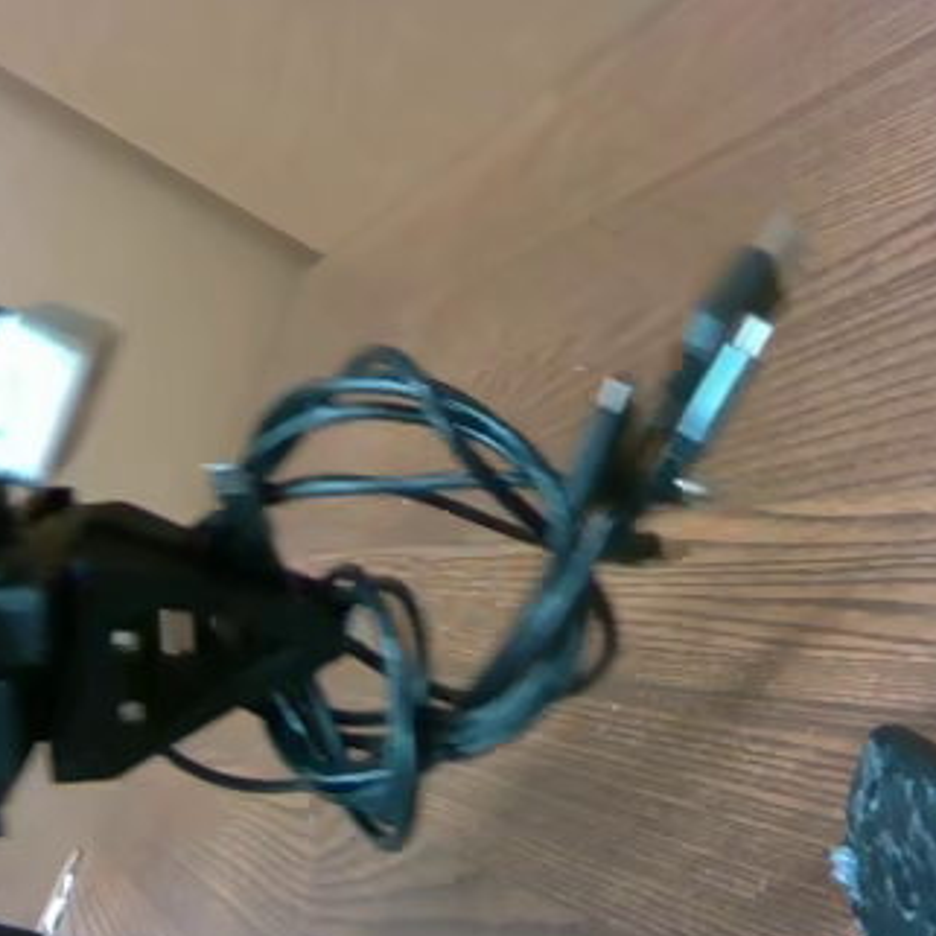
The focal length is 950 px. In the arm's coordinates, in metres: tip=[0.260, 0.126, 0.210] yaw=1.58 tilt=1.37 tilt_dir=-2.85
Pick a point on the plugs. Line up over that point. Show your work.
Plugs: pixel (724, 374)
Where the gripper would land: right of the picture
Error right in the picture: about 0.011 m, after correcting for the viewing angle (in raw pixels, the point is left of the landing spot)
Error up in the picture: about 0.101 m
Picture right, in the arm's axes = (cos(yaw), sin(yaw)) = (cos(1.58), sin(1.58)) = (-0.009, 1.000)
Picture up, in the arm's axes = (-sin(yaw), cos(yaw)) = (-1.000, -0.009)
Move = error right * picture right + error up * picture up = 0.011 * (-0.009, 1.000) + 0.101 * (-1.000, -0.009) = (-0.101, 0.010) m
Target = tip + move = (0.260, 0.126) + (-0.101, 0.010) = (0.159, 0.136) m
Distance to move = sqrt((-0.101)^2 + 0.010^2) = 0.101 m
Lined up before the move (within 0.02 m)? 0.101 >= 0.02, so no
